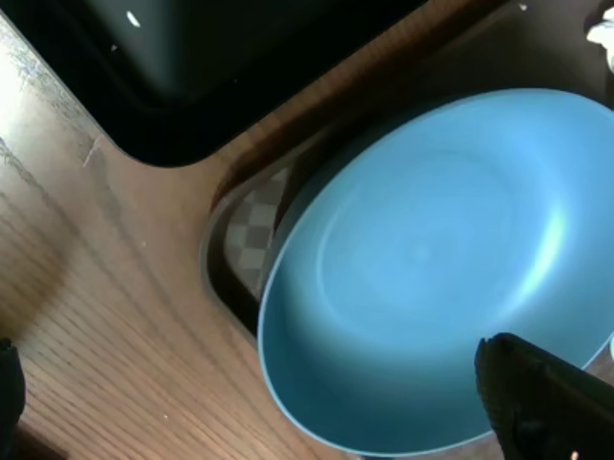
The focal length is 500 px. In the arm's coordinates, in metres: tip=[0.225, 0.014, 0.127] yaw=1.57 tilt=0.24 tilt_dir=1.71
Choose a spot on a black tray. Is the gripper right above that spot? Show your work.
Black tray: pixel (167, 117)
Where the gripper would land: (183, 172)
Gap right in the image ≈ -0.002 m
Gap up in the image ≈ 0.011 m
Image right, in the arm's axes = (cos(yaw), sin(yaw)) = (cos(1.57), sin(1.57)) = (0.001, 1.000)
Image up, in the arm's axes = (-sin(yaw), cos(yaw)) = (-1.000, 0.001)
Move = gap right * image right + gap up * image up = -0.002 * (0.001, 1.000) + 0.011 * (-1.000, 0.001) = (-0.011, -0.002) m
Target = tip + move = (0.225, 0.014) + (-0.011, -0.002) = (0.214, 0.012) m
Length of the move = sqrt((-0.011)^2 + (-0.002)^2) = 0.011 m
Lined up (within 0.02 m)? 0.011 < 0.02, so yes
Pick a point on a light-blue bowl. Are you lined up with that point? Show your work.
Light-blue bowl: pixel (474, 234)
Where the gripper would land: (183, 172)
Gap right in the image ≈ 0.161 m
Gap up in the image ≈ -0.063 m
Image right, in the arm's axes = (cos(yaw), sin(yaw)) = (cos(1.57), sin(1.57)) = (0.001, 1.000)
Image up, in the arm's axes = (-sin(yaw), cos(yaw)) = (-1.000, 0.001)
Move = gap right * image right + gap up * image up = 0.161 * (0.001, 1.000) + (-0.063) * (-1.000, 0.001) = (0.063, 0.161) m
Target = tip + move = (0.225, 0.014) + (0.063, 0.161) = (0.288, 0.175) m
Length of the move = sqrt(0.063^2 + 0.161^2) = 0.173 m
Lined up (within 0.02 m)? 0.173 >= 0.02, so no
